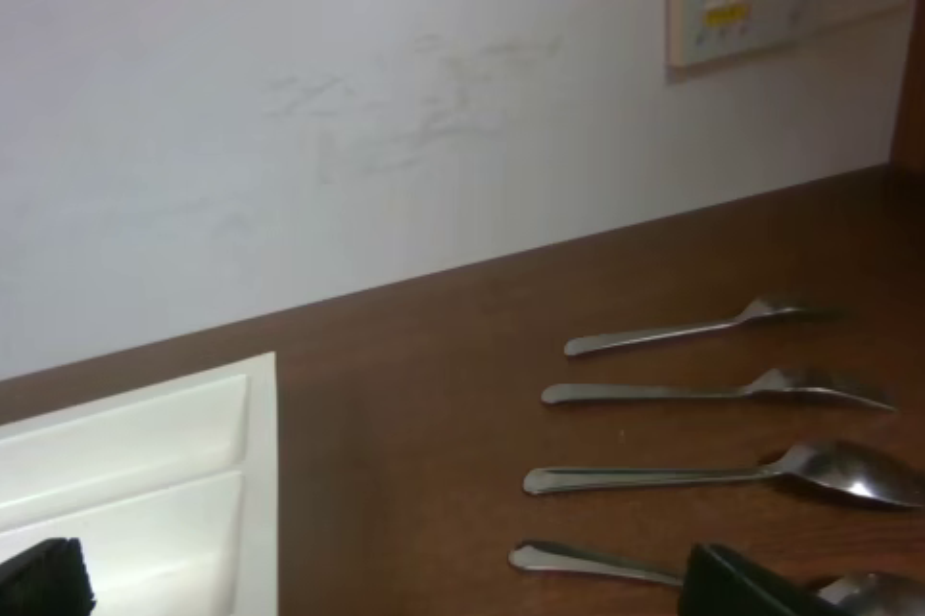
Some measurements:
How far does the thin metal utensil at pixel (770, 308) sit to either side of the jaws (inches)? Number only. Count right as positive.
+10.6
Is the utensil handle at pixel (540, 555) left or right of the gripper, and by how much (inches)? Number only. Use signs: + is right.
+3.0
Is the gap between the fingertips and the metal spoon at pixel (841, 467) smaller than 30 in?
yep
Forward distance along the gripper's axis, fingertips to the thin metal utensil at pixel (770, 308) (inches)? Number only.
12.9
